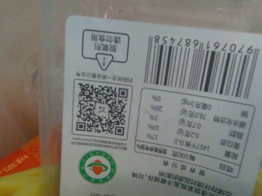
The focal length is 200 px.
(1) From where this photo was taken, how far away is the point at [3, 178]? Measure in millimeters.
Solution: 74 mm
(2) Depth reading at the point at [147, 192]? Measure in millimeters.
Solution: 62 mm
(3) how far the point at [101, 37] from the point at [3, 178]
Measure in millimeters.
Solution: 64 mm
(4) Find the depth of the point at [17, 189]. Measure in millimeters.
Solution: 68 mm
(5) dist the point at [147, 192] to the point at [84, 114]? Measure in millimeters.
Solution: 31 mm
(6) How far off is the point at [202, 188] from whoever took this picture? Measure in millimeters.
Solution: 59 mm
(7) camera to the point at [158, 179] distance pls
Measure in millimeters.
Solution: 61 mm
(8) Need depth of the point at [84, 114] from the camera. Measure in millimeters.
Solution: 60 mm
